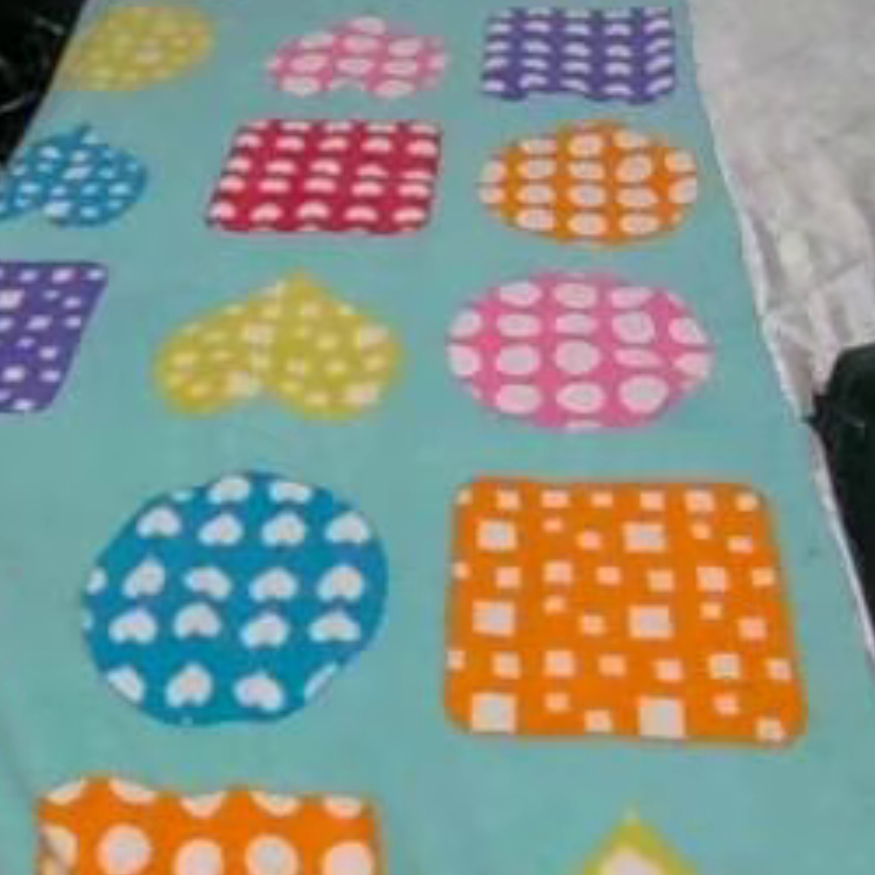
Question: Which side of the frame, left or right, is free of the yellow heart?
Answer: right

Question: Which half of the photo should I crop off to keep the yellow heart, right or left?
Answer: right

